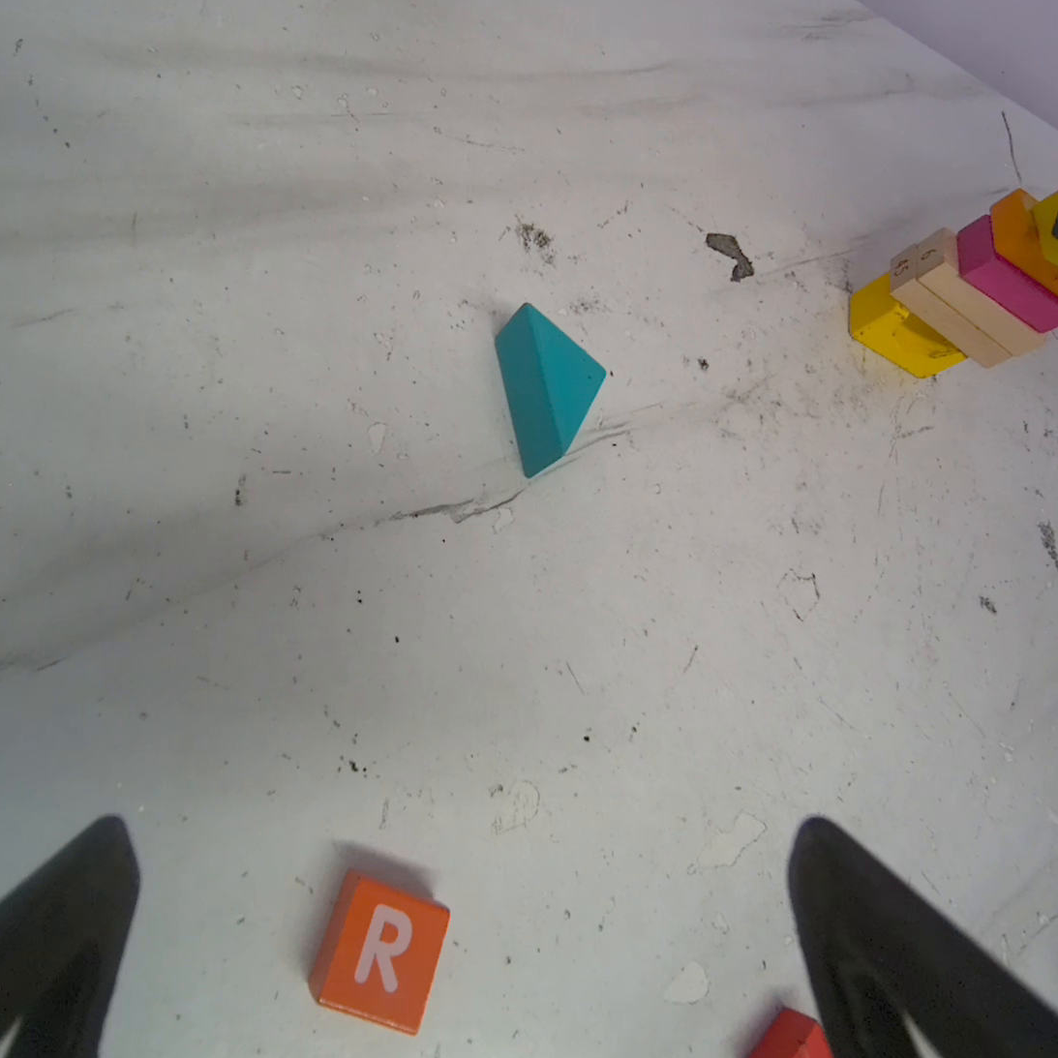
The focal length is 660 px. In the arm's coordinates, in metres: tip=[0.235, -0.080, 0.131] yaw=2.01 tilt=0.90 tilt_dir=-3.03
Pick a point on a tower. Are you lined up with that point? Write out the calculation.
Tower: pixel (985, 285)
Going straight down, the gripper lands at: (316, 809)
Gap right in the picture ≈ 0.295 m
Gap up in the picture ≈ 0.211 m
Picture right, in the arm's axes = (cos(yaw), sin(yaw)) = (cos(2.01), sin(2.01)) = (-0.425, 0.905)
Picture up, in the arm's axes = (-sin(yaw), cos(yaw)) = (-0.905, -0.425)
Move = gap right × picture right + gap up × picture up = 0.295 × (-0.425, 0.905) + 0.211 × (-0.905, -0.425) = (-0.316, 0.177) m
New position = tip + move = (0.235, -0.080) + (-0.316, 0.177) = (-0.081, 0.097) m
Length of the move = √((-0.316)² + 0.177²) = 0.362 m
Lined up (within 0.02 m)? 0.362 ≥ 0.02, so no
